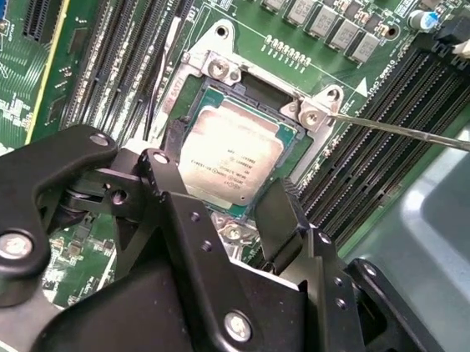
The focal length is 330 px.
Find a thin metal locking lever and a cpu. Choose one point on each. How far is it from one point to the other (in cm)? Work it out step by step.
Thin metal locking lever: pixel (405, 131), depth ≈ 10.5 cm
Cpu: pixel (225, 152), depth ≈ 15.2 cm
Gap across the image ≈ 5.4 cm
Depth gap = 15.2 - 10.5 = 4.7 cm
Straight-line distance = sqrt(gap across the image^2 + depth gap^2) = sqrt(5.4^2 + 4.7^2) = 7.2 cm
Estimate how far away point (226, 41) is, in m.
0.136
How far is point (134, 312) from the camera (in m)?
0.064
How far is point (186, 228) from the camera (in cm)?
8.2
